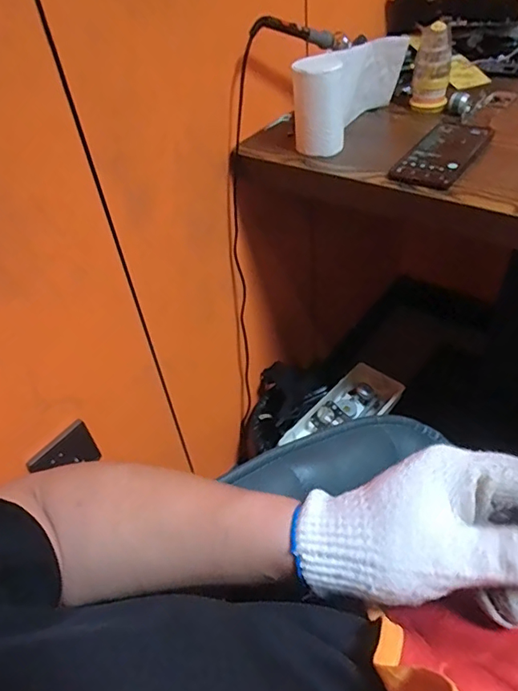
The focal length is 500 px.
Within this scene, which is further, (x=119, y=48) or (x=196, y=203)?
(x=196, y=203)

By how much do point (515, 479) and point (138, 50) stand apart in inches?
19.97

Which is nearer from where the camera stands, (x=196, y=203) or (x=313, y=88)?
(x=313, y=88)

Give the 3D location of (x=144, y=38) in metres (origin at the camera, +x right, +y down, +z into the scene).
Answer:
(-0.114, -0.307, 0.504)

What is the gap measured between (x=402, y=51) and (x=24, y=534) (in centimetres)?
70.2

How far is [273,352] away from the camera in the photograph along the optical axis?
102.6 centimetres

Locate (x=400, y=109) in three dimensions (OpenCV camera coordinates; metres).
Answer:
(0.206, -0.344, 0.735)

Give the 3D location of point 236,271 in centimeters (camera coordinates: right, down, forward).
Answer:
(-3.4, -11.6, 78.5)

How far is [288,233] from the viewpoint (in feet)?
2.79

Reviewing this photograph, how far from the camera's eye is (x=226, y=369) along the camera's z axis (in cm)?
85.1

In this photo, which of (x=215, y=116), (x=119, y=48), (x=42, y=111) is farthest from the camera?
(x=215, y=116)

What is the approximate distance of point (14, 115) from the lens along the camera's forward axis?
48.9 cm

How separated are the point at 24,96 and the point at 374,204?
0.68 metres

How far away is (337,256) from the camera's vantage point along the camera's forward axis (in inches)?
39.98

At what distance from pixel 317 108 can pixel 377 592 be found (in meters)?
0.53

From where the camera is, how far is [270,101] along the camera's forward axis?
0.70 m

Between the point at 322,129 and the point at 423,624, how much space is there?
0.54 meters

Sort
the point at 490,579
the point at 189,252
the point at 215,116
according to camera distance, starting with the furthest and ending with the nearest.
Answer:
the point at 189,252 → the point at 215,116 → the point at 490,579

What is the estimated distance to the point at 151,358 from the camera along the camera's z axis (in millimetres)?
710

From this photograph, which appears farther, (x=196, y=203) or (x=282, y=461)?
(x=196, y=203)

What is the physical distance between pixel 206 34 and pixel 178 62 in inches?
1.94

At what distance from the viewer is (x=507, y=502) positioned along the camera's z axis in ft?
0.89

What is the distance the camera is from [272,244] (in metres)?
0.83
